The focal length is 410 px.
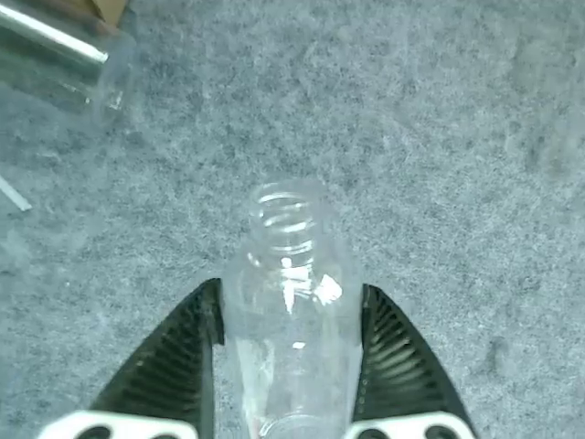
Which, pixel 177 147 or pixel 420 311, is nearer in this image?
pixel 177 147

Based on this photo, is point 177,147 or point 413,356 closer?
point 413,356

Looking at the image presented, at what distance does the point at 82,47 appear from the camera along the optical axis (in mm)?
173

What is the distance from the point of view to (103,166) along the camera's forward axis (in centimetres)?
18.0

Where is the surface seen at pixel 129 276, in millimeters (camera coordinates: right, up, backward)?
(-78, -26, -187)

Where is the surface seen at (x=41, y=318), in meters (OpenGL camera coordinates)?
(-0.114, -0.043, -0.180)

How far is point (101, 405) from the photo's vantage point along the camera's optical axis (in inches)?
3.02

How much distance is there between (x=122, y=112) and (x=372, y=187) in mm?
121

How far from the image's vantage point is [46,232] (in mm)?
177

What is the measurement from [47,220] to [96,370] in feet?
0.233

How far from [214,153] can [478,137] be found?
0.137 metres

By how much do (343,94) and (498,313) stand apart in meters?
0.149

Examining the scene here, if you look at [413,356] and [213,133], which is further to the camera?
[213,133]

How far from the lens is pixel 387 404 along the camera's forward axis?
83mm

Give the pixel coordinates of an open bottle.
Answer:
[290, 228]

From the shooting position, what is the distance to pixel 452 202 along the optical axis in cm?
21.9

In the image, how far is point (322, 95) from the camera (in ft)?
0.648

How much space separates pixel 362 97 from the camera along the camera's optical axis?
0.202 meters
